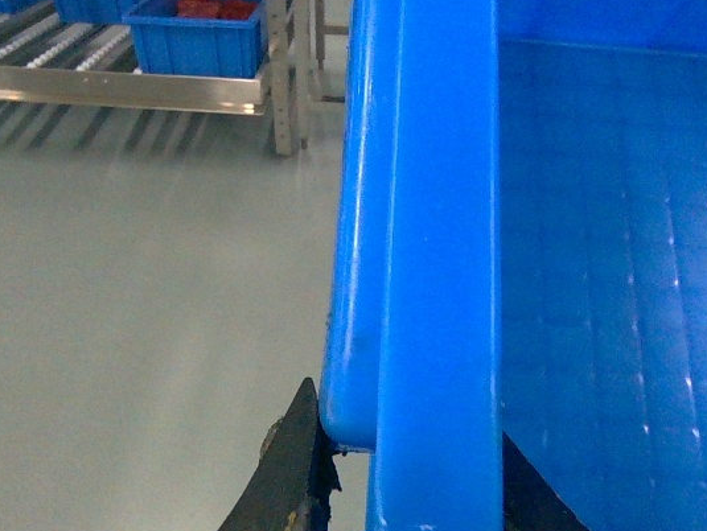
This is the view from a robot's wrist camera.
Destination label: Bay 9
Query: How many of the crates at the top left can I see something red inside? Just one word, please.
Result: One
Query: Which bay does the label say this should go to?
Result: The label says it should go to bay 9.
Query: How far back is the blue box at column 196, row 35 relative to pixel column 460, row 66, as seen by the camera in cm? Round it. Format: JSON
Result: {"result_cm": 137}
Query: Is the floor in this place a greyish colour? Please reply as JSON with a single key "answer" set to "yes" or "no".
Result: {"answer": "yes"}
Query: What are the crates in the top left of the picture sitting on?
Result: They are sitting on a metal rack with rollers.
